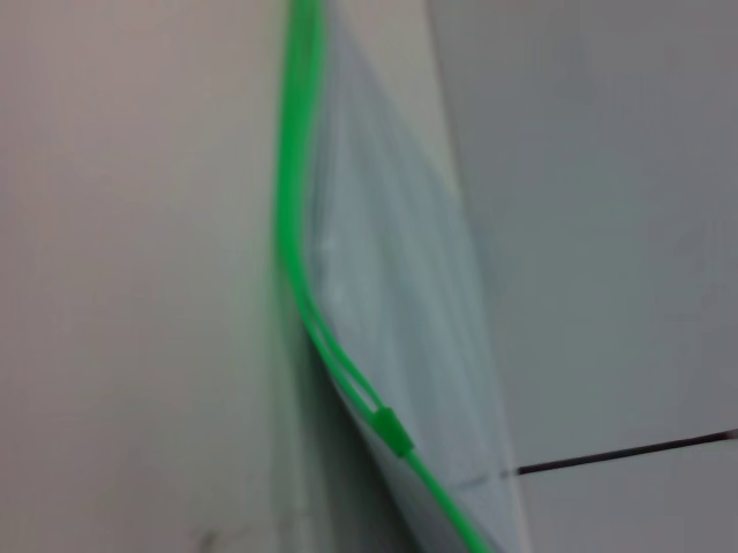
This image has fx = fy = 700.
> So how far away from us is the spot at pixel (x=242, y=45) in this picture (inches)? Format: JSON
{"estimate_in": 8.0}
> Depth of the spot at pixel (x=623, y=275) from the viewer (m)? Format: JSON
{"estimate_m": 0.425}
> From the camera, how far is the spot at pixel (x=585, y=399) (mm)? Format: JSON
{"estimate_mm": 418}
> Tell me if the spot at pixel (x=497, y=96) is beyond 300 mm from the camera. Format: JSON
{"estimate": true}
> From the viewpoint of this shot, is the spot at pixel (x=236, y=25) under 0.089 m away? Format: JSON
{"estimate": false}
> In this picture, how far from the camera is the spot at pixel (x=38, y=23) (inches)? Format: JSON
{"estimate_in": 5.2}
